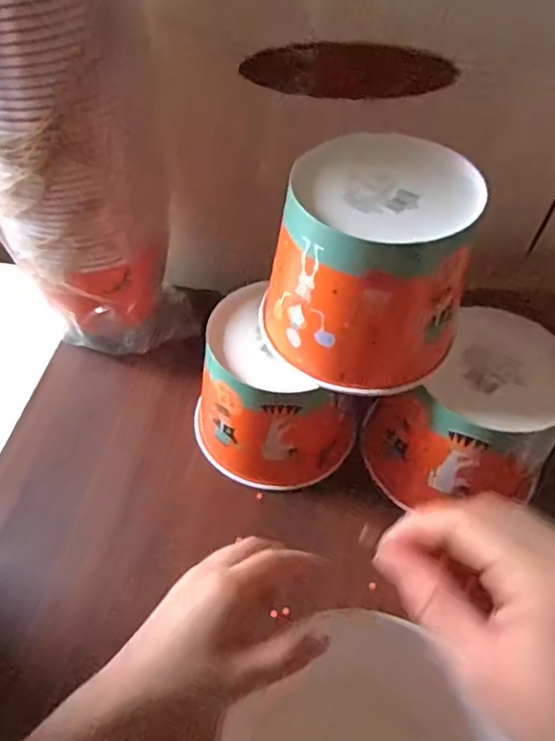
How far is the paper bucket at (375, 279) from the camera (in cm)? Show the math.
Endpoints: (401, 134), (337, 391)
True span ≈ 20.2 cm
Apparent span = √((401 − 337)² + (391 − 134)²) = 265 px
Focal length ≈ 560 px
Depth = focal length × true span ÷ apparent span = 560 × 20.2 ÷ 265 = 42.7 cm
